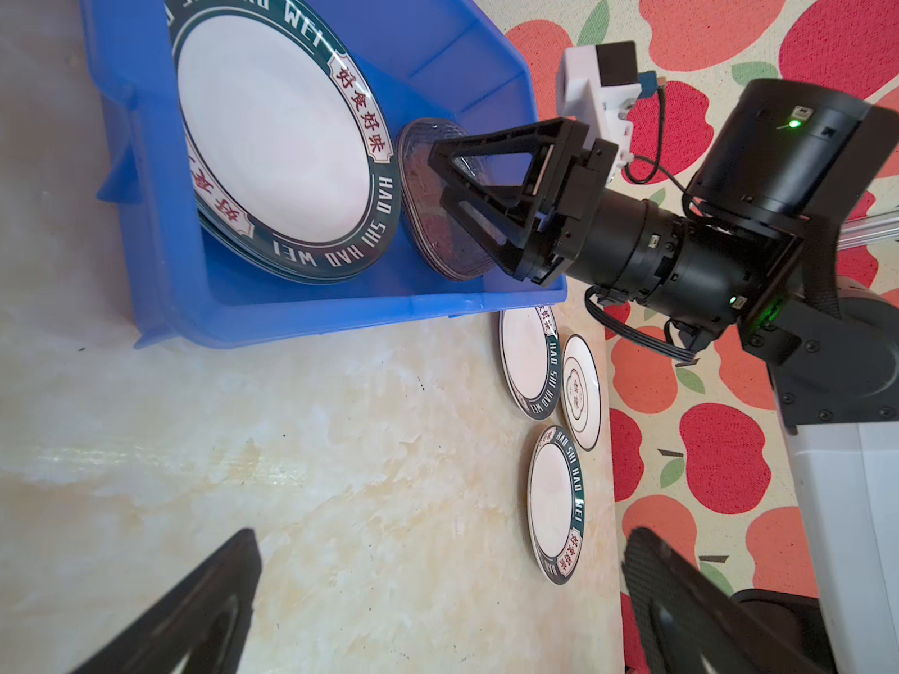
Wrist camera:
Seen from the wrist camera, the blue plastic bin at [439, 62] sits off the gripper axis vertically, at 14.1 centimeters up.
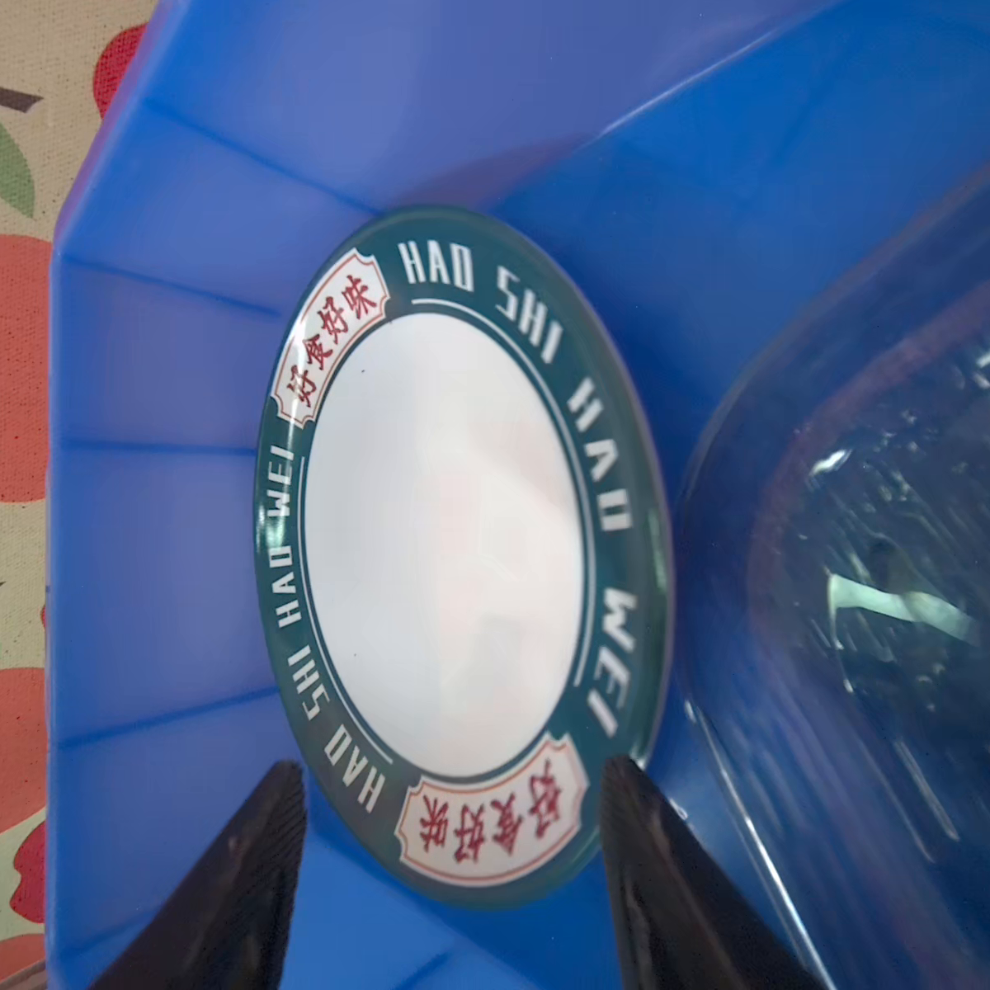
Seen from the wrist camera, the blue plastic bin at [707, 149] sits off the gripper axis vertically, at 9.2 centimeters up.
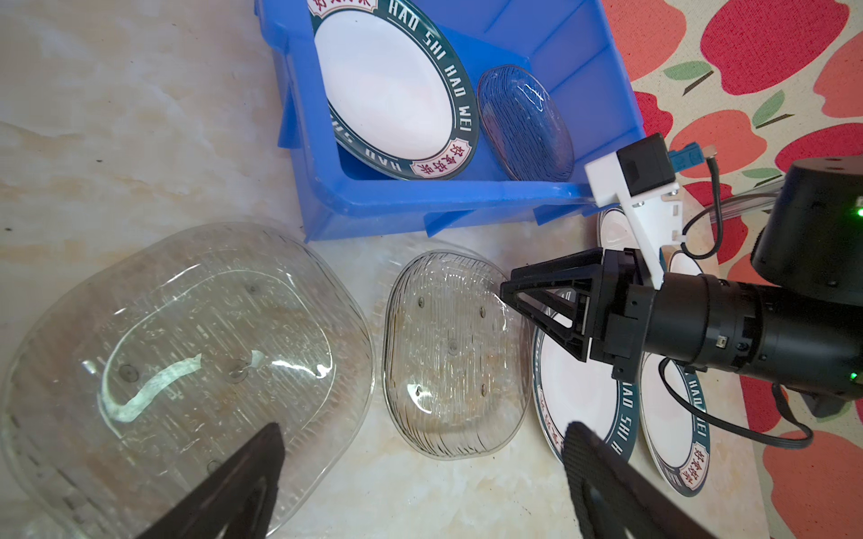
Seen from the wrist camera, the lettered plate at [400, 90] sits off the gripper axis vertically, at 9.6 centimeters up.
